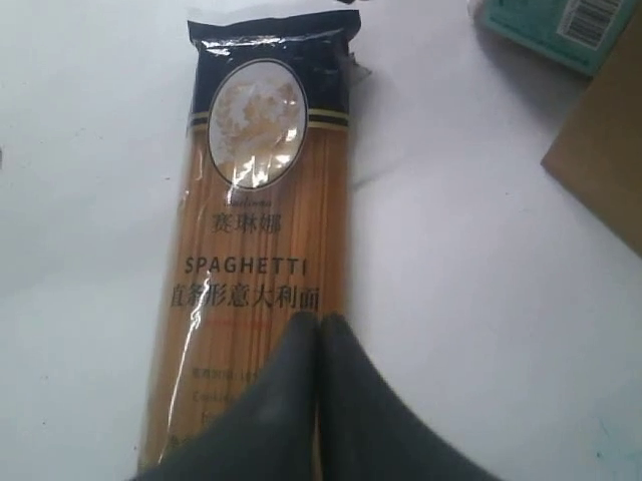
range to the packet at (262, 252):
22.9 cm
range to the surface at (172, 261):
24.4 cm
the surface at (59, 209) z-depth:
28.7 cm
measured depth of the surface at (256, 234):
23.2 cm
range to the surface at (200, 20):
29.3 cm
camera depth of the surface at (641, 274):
22.4 cm
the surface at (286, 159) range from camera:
24.2 cm
